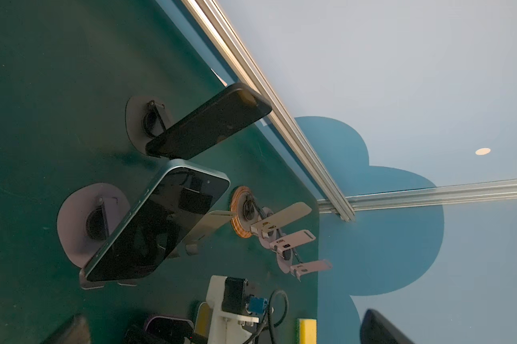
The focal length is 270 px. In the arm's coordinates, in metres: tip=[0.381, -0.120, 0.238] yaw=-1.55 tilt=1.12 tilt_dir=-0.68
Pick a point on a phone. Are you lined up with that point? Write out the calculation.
Phone: pixel (237, 107)
Spot straight below the gripper: (3, 287)
Error right in the image ~ 0.122 m
Error up in the image ~ 0.155 m
Image right, in the arm's axes = (cos(yaw), sin(yaw)) = (cos(-1.55), sin(-1.55)) = (0.021, -1.000)
Image up, in the arm's axes = (-sin(yaw), cos(yaw)) = (1.000, 0.021)
Move = error right * image right + error up * image up = 0.122 * (0.021, -1.000) + 0.155 * (1.000, 0.021) = (0.158, -0.119) m
Goal = tip + move = (0.381, -0.120) + (0.158, -0.119) = (0.539, -0.239) m
Length of the move = sqrt(0.158**2 + (-0.119)**2) = 0.198 m
Lined up (within 0.02 m)? 0.198 >= 0.02, so no
